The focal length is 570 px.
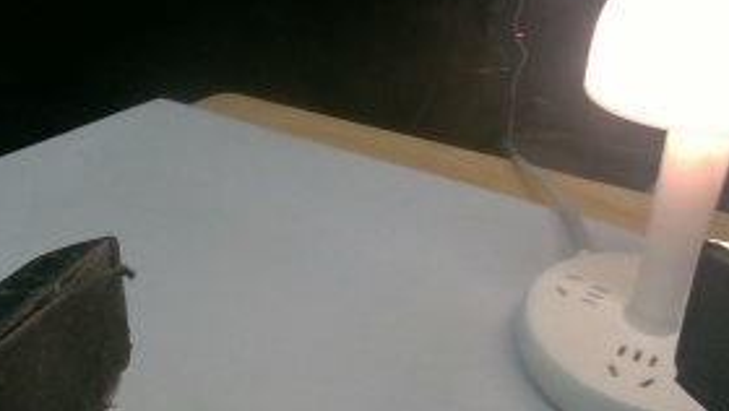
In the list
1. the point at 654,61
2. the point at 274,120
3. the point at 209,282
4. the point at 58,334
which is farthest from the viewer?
the point at 274,120

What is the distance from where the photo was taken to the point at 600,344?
0.259m

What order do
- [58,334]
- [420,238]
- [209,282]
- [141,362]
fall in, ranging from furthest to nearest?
1. [420,238]
2. [209,282]
3. [141,362]
4. [58,334]

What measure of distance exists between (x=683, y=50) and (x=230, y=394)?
241 mm

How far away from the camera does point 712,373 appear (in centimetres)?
8.0

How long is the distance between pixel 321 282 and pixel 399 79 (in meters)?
1.417

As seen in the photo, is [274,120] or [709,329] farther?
[274,120]

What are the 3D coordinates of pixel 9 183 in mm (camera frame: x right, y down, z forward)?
(-319, -20, 495)

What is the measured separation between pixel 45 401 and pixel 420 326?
0.873ft

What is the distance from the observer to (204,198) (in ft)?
1.494

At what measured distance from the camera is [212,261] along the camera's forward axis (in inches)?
14.95

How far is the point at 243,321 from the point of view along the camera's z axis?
0.326m

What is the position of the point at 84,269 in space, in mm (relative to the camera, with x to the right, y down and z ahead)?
(-38, 9, 76)

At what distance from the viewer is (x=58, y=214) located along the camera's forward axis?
442 millimetres

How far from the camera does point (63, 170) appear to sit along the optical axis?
1.691 ft

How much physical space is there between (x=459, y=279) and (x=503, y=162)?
8.44 inches

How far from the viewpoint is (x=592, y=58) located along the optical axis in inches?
8.54

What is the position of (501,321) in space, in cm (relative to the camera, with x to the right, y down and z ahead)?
(7.6, 6.5, 31.8)

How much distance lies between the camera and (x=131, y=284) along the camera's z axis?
1.180ft

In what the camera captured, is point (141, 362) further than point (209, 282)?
No

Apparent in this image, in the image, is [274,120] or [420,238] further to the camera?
[274,120]

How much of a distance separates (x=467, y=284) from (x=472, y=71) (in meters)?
1.705

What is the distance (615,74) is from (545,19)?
182.7cm
